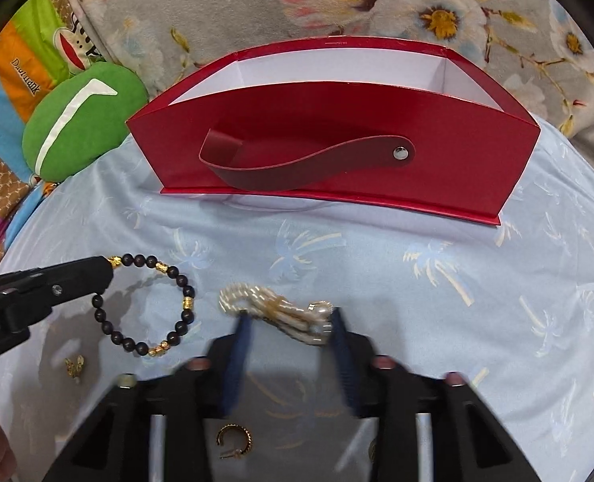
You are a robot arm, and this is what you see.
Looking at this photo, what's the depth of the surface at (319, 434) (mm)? Somewhere near 86 mm.
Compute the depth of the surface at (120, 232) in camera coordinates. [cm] Looks like 19.7 cm.
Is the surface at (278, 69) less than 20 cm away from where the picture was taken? No
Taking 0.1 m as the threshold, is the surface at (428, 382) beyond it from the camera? No
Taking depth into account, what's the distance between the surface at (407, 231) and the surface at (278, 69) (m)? Looks like 0.321 m.
